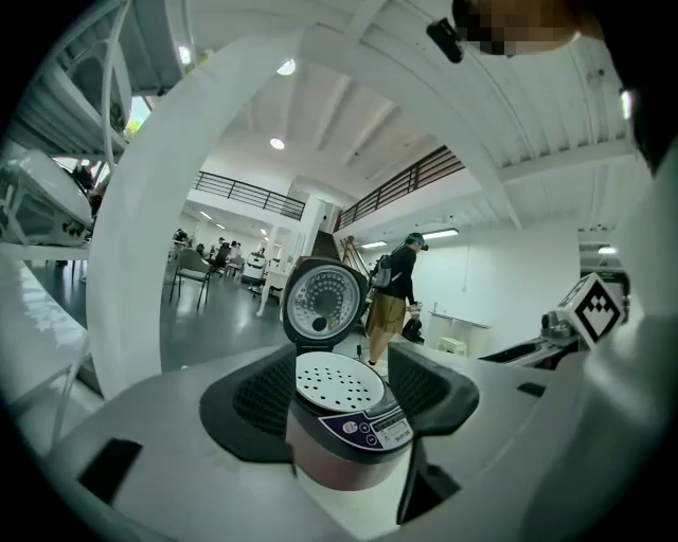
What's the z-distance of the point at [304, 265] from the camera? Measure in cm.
From where the picture was taken, the point at [304, 265] is about 39.6cm away.
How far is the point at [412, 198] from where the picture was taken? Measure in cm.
Looking through the camera, the point at [412, 198] is about 264.6cm away.
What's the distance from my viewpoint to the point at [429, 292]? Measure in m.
The estimated depth of the point at [429, 292] from the camera is 3.199m.
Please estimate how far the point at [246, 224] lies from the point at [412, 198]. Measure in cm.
distance from the point at [246, 224] to the point at [412, 198] is roughly 522.8cm
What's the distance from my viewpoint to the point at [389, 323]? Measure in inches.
Looking through the camera, the point at [389, 323] is about 63.3in away.
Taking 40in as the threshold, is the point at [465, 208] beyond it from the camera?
Yep
